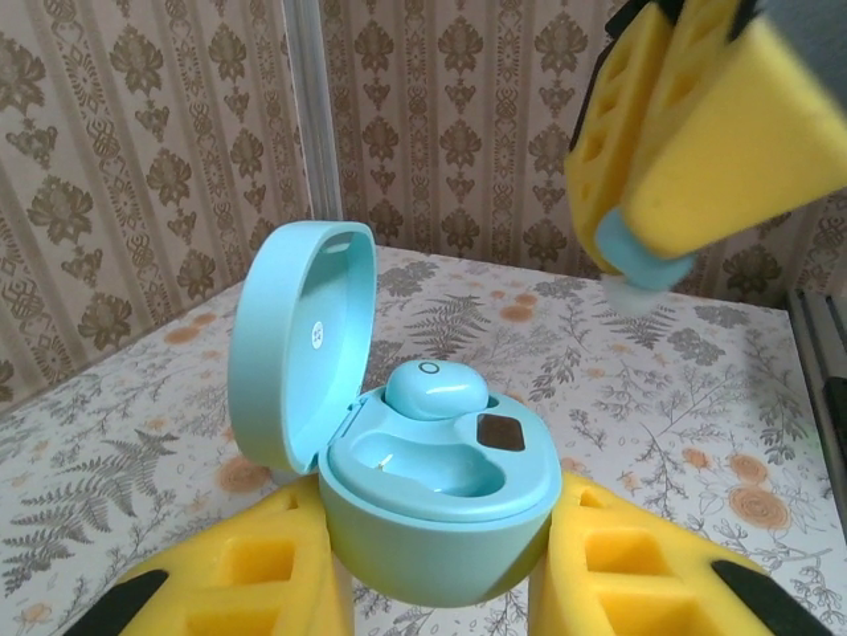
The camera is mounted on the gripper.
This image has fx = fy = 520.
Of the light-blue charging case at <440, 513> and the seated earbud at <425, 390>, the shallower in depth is the light-blue charging case.
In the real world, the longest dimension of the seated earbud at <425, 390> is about 2.1 cm.
